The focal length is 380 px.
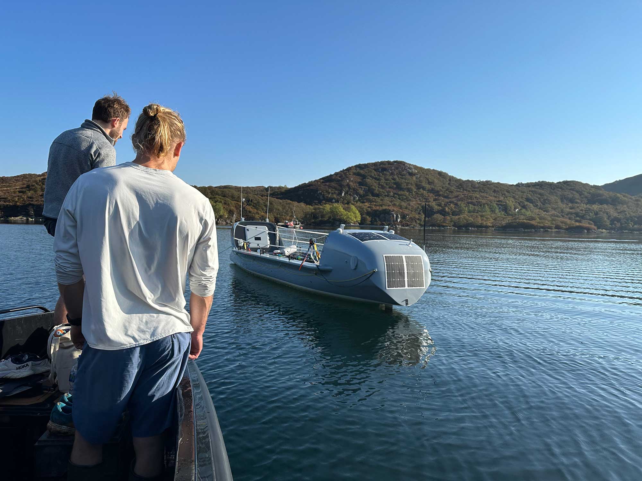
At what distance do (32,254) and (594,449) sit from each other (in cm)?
3482

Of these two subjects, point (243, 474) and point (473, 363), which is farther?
point (473, 363)

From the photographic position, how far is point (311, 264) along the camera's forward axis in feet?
61.9

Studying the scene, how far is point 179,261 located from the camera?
2.27 m

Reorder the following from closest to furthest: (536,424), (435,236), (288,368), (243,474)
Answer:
(243,474) < (536,424) < (288,368) < (435,236)

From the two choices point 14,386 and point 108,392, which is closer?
point 108,392

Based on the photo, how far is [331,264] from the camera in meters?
17.2

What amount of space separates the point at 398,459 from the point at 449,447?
98 centimetres

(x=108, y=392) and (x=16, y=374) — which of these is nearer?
(x=108, y=392)

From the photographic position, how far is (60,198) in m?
3.26

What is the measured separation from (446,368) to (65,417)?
29.4 feet

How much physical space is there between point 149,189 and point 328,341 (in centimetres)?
1086

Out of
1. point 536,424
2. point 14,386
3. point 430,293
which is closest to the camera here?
point 14,386

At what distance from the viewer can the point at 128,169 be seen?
208 centimetres

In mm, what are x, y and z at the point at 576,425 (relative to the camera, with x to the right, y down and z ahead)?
(4859, 3526, 7234)

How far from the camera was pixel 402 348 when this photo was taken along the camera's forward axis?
460 inches

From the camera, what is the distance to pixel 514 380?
9.20m

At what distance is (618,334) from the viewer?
13602 mm

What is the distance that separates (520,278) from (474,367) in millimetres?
18252

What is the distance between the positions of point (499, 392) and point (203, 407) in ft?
25.9

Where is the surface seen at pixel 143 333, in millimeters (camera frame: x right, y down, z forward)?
(-1009, 528, 2156)

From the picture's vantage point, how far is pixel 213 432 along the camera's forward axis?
2.58 m

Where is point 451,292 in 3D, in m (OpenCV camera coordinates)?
(7.08, 2.84, 20.56)
